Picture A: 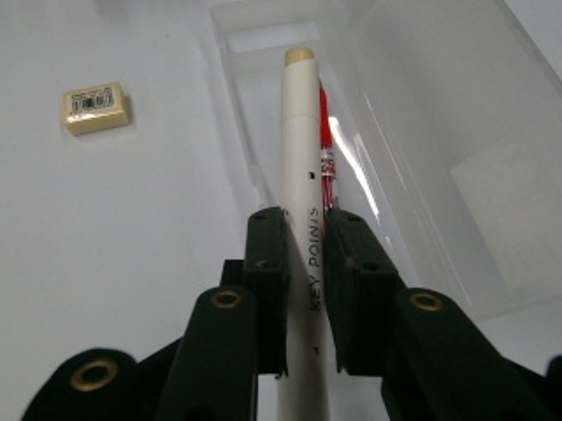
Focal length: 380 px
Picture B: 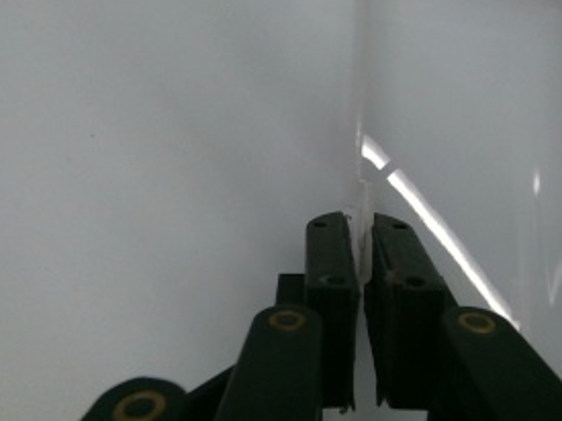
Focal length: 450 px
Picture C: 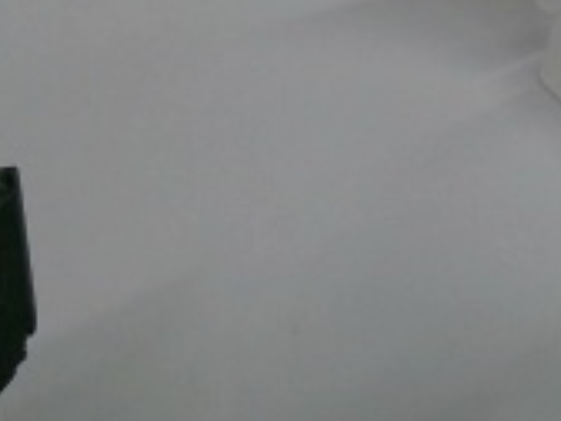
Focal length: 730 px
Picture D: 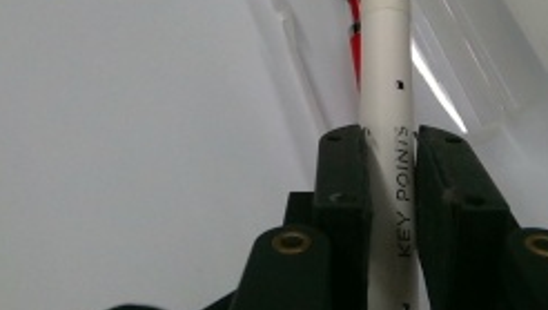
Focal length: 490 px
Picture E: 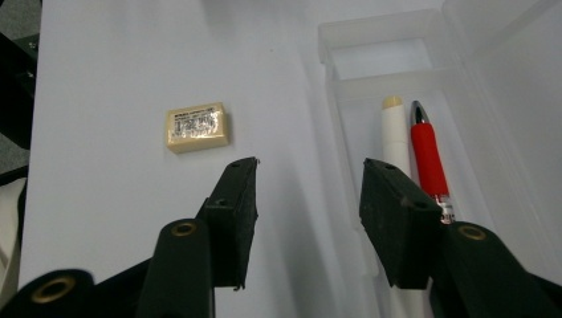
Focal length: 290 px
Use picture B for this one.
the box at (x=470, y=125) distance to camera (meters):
0.127
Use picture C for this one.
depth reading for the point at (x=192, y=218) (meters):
0.177
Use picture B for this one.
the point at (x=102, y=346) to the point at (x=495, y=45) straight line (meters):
0.140
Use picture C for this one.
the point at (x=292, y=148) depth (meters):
0.192
